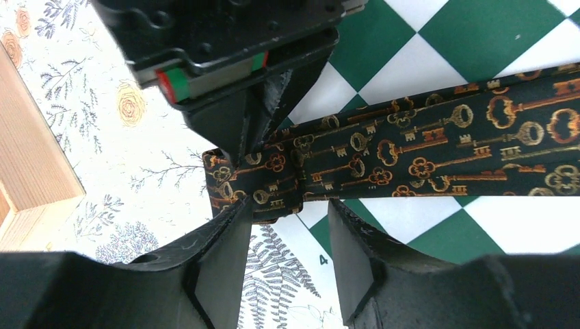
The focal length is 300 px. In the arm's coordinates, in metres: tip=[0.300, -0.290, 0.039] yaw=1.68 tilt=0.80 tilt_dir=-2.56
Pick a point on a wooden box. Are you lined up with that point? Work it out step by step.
Wooden box: pixel (41, 188)
Spot straight below the gripper: (288, 203)
Gap right in the picture ≈ -0.243 m
Gap up in the picture ≈ -0.021 m, after correcting for the viewing angle (in raw pixels, the point is above the landing spot)
Picture right, in the arm's axes = (cos(yaw), sin(yaw)) = (cos(1.68), sin(1.68)) = (-0.109, 0.994)
Picture up, in the arm's axes = (-sin(yaw), cos(yaw)) = (-0.994, -0.109)
Move = gap right × picture right + gap up × picture up = -0.243 × (-0.109, 0.994) + (-0.021) × (-0.994, -0.109) = (0.047, -0.239) m
New position = tip + move = (0.300, -0.290) + (0.047, -0.239) = (0.347, -0.529) m
Length of the move = √(0.047² + (-0.239)²) = 0.244 m
Lined up (within 0.02 m)? 0.244 ≥ 0.02, so no
